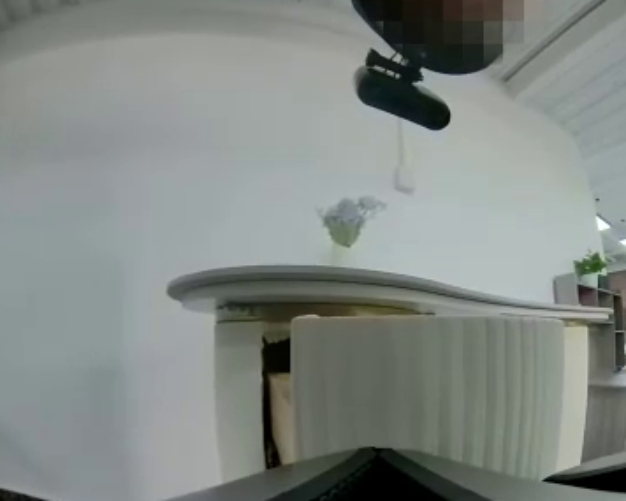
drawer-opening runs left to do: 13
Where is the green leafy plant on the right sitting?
It's on top of the shelf unit.
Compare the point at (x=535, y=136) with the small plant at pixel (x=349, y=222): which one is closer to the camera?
small plant at pixel (x=349, y=222)
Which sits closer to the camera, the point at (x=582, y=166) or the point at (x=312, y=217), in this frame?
point at (x=312, y=217)
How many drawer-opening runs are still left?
There are 13 runs left.
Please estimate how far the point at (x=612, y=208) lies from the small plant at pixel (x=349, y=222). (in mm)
4896
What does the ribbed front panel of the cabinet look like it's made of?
It looks like painted wood or a similar board.
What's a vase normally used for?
It's used to hold and display flowers.
